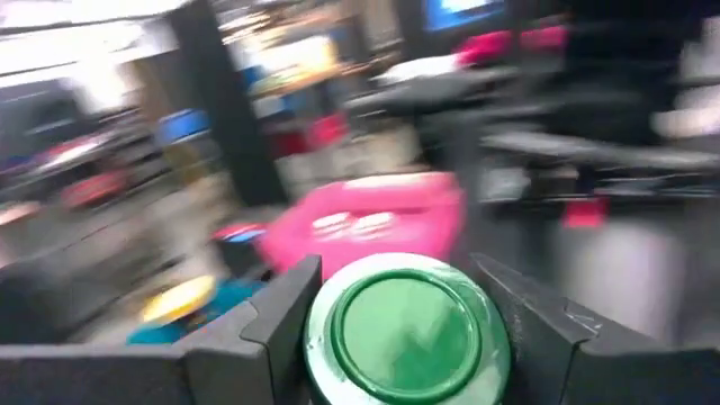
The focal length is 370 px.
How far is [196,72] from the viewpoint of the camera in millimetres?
2774

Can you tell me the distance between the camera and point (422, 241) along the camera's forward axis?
17.71 inches

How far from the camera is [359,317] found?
8.7 cm

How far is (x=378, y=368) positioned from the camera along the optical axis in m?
0.08

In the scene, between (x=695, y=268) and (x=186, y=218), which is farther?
(x=186, y=218)

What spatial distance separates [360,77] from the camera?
102.9cm

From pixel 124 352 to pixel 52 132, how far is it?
3.36 meters

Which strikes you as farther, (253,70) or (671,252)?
(253,70)

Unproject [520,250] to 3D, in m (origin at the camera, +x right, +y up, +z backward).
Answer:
(0.198, -0.056, -0.459)

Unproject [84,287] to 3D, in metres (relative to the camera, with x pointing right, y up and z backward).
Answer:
(-2.174, -0.635, -2.817)

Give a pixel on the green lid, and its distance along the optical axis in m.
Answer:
(406, 331), 0.084 m

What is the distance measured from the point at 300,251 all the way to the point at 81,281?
127.63 inches

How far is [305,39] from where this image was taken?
3.13 m

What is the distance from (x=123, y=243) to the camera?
11.447ft

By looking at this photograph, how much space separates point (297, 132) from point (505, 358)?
3.29 m

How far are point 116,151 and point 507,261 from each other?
10.414 feet

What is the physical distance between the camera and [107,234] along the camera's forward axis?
3.66m

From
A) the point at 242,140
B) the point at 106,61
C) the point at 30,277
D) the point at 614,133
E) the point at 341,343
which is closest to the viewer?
the point at 341,343
